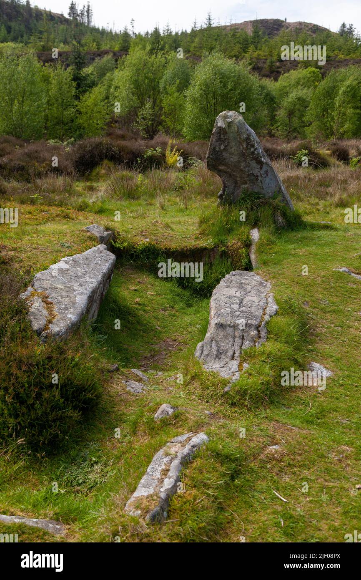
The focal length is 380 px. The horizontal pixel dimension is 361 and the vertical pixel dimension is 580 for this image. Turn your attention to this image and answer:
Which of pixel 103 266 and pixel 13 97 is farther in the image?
pixel 13 97

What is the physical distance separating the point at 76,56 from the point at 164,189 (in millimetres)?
30454

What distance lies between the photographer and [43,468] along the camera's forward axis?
339 cm

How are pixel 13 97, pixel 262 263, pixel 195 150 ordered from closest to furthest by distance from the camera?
pixel 262 263
pixel 195 150
pixel 13 97

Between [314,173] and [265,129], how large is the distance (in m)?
32.5

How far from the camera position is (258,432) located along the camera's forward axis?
350 cm

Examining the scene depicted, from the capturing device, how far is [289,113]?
1738 inches

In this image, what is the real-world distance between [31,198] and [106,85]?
45.0 meters

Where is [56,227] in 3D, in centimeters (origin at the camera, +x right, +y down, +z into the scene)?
(-275, -139, 850)

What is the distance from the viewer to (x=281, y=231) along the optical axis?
347 inches

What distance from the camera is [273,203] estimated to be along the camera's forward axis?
8.94m

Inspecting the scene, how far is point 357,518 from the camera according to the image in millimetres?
2689

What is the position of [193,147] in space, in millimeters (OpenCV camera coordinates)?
(679, -7345, 19906)

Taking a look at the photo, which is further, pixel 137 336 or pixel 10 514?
pixel 137 336

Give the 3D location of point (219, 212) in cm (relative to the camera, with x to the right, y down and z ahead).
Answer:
(91, -179, 891)

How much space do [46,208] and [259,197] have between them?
5.52 metres

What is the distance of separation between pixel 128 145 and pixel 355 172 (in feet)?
33.9

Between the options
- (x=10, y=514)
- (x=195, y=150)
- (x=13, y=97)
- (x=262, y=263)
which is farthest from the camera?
(x=13, y=97)

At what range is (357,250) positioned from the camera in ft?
26.3

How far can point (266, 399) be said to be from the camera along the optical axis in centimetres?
404

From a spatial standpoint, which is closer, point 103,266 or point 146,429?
point 146,429

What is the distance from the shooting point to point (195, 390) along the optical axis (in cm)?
420

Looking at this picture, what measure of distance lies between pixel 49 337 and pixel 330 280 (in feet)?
15.7
